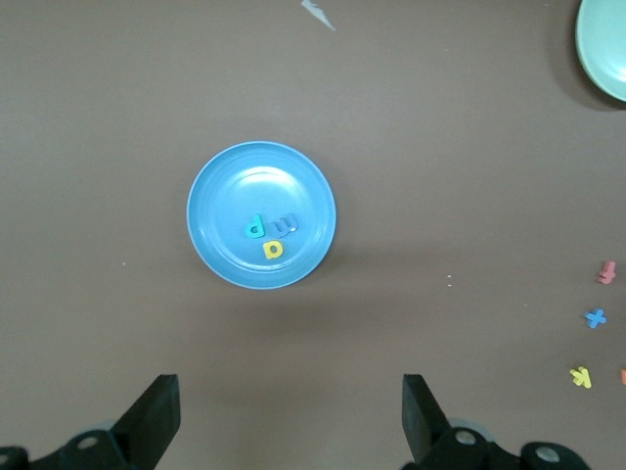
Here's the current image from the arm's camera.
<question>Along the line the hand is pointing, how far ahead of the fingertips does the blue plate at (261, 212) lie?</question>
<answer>0.363 m.</answer>
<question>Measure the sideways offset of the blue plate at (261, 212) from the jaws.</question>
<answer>Left 0.065 m.</answer>
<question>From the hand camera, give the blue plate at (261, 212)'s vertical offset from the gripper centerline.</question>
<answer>Up 0.067 m.</answer>
